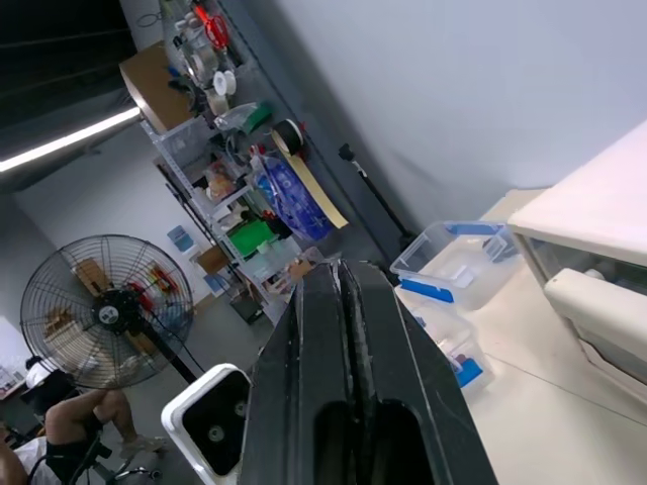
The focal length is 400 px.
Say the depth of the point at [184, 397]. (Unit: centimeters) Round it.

21

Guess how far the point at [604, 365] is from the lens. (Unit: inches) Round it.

14

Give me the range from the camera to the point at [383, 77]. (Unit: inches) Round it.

38

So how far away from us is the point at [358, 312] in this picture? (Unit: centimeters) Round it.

7

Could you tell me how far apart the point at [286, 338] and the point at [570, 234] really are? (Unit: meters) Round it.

0.28

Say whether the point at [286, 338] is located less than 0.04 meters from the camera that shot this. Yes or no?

no

